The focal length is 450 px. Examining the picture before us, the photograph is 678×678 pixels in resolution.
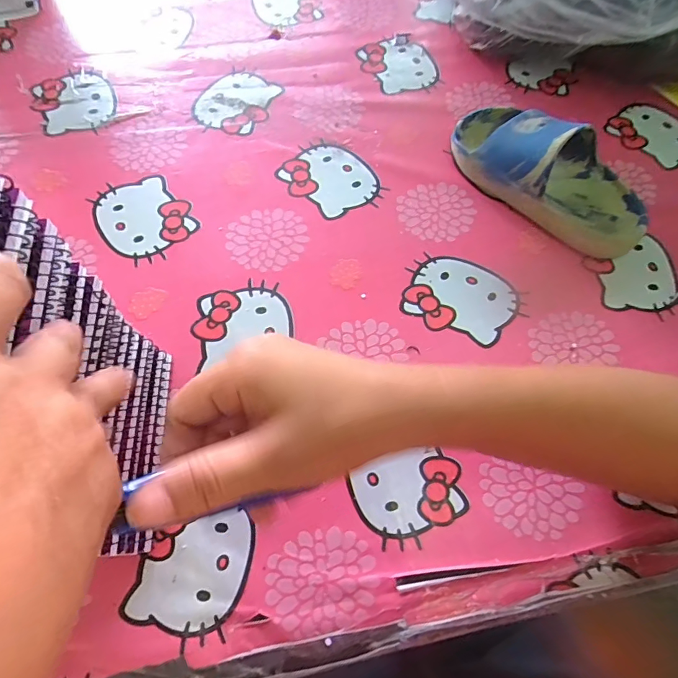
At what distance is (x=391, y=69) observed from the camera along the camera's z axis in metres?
0.463

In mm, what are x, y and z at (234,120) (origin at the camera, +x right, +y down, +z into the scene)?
(-100, -209, 430)

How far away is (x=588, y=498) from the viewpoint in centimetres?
29.3

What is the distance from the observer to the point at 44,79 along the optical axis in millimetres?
441

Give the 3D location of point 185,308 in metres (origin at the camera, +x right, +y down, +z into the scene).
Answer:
(-0.119, -0.023, 0.348)

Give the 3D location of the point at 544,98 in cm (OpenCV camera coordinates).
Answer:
(21.0, -24.6, 45.9)

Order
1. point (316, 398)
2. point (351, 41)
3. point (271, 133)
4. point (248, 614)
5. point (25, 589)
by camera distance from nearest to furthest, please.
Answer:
point (25, 589) < point (316, 398) < point (248, 614) < point (271, 133) < point (351, 41)

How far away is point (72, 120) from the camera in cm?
42.2

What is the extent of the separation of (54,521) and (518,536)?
0.280 m

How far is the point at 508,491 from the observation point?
0.980 feet

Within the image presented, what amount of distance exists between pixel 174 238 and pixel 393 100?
0.836 ft

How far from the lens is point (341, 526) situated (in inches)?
11.34

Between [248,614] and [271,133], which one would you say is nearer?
[248,614]

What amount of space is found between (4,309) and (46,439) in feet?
0.130

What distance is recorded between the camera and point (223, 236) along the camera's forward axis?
0.376 m

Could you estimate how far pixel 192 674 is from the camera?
0.833 feet

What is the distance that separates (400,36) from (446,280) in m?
0.304

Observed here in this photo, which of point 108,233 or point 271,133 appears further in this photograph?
point 271,133

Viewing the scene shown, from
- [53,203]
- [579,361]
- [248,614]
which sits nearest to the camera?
[248,614]

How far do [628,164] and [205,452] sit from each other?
1.495 ft

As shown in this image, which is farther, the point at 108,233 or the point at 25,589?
the point at 108,233

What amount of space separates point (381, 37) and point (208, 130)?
0.218 metres

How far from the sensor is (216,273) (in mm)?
361
